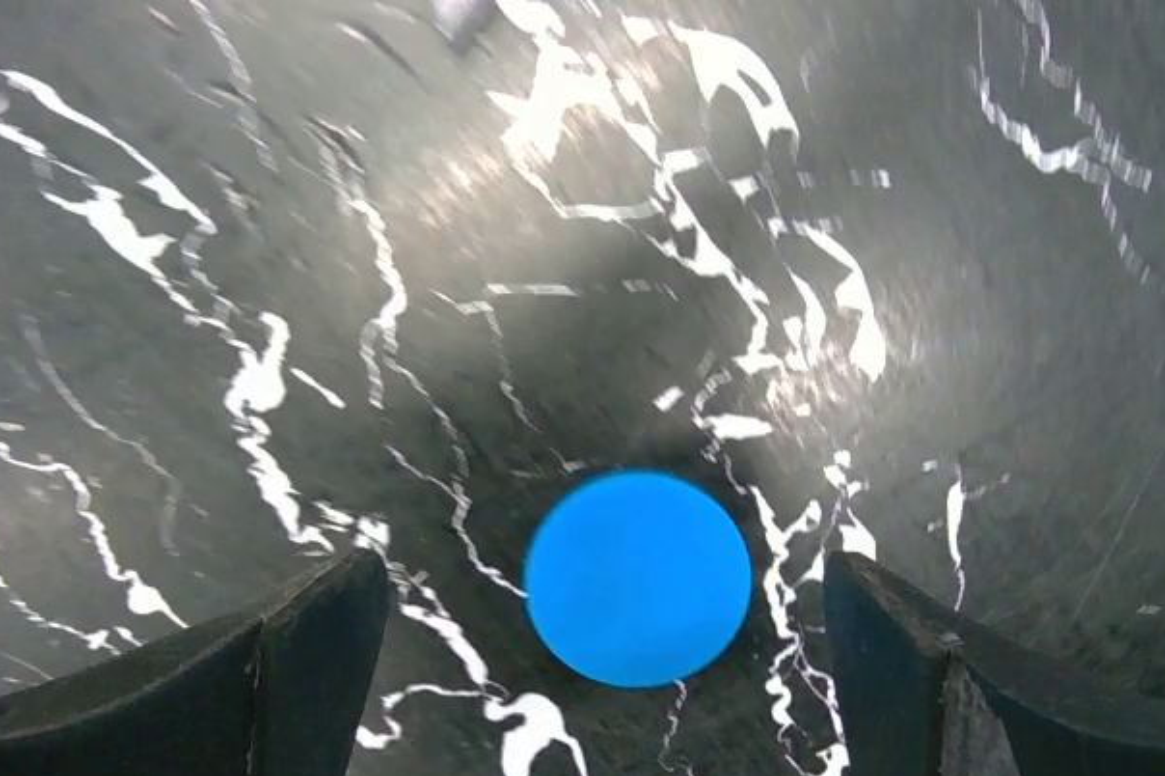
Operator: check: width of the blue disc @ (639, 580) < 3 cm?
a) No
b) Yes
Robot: a) No
